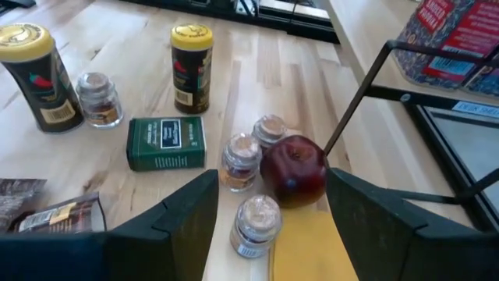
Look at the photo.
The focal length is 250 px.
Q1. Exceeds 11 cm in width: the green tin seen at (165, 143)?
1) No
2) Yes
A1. 1) No

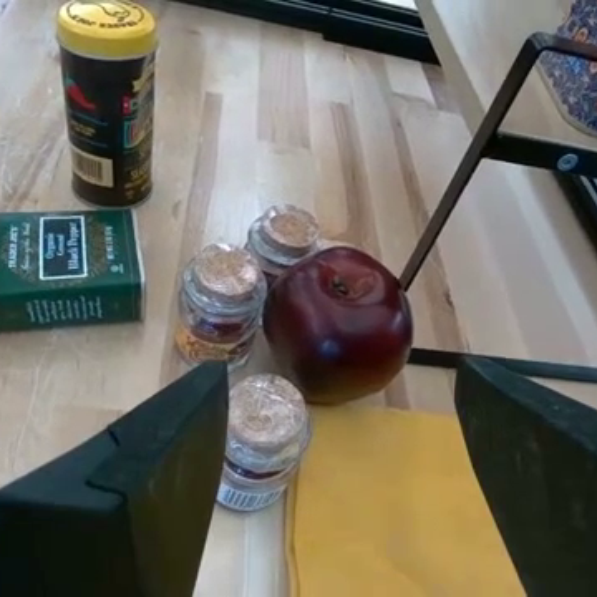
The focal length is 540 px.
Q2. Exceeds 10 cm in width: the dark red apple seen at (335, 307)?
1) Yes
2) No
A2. 2) No

